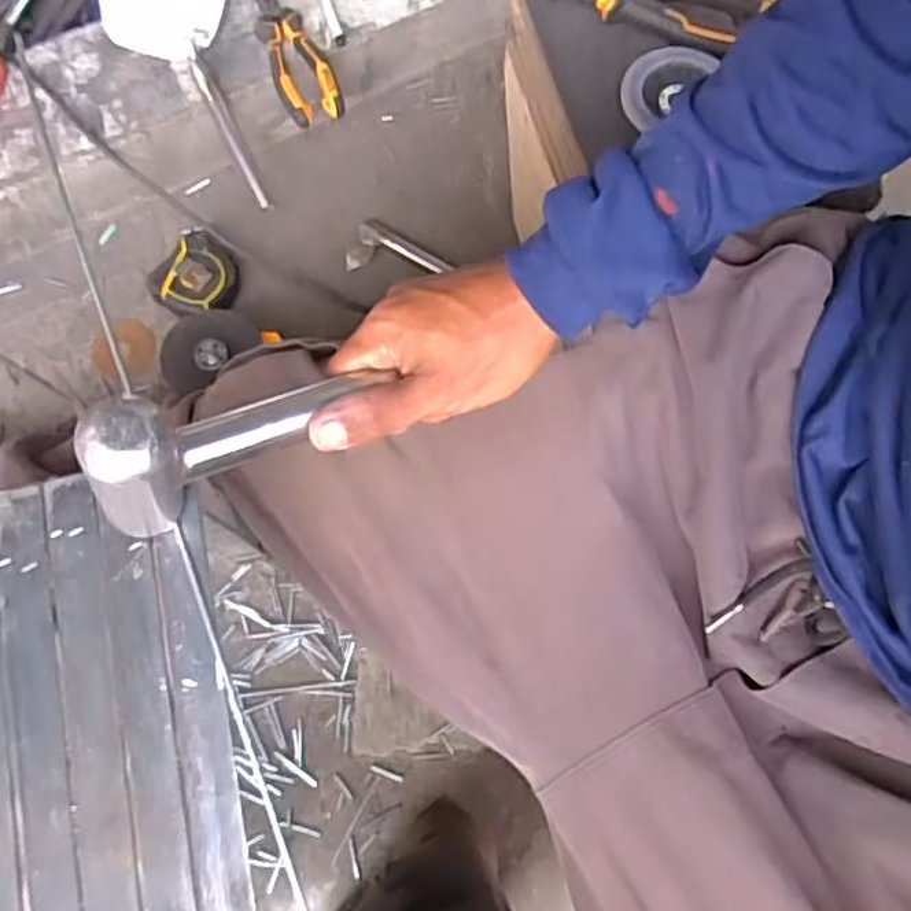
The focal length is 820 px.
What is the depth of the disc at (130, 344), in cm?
83.5
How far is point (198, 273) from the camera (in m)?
0.817
